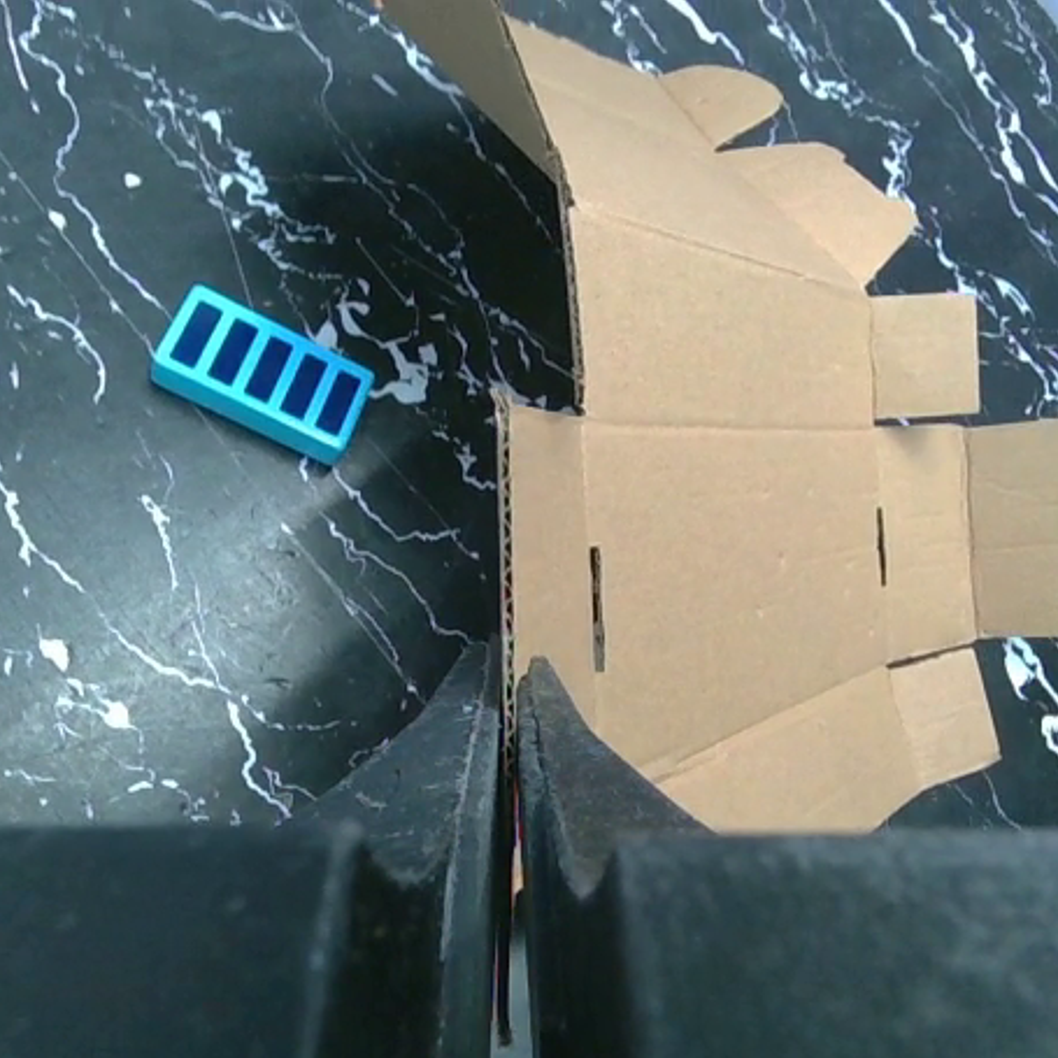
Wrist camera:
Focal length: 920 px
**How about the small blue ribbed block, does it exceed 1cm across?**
yes

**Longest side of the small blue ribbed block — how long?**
5.7cm

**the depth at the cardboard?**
27.0cm

